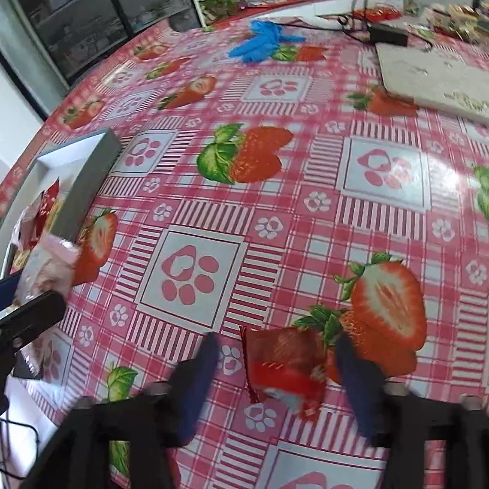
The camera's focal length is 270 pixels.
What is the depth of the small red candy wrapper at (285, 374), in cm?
15.4
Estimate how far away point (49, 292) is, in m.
0.110
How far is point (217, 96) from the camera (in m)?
0.270
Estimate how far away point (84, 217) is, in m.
0.221
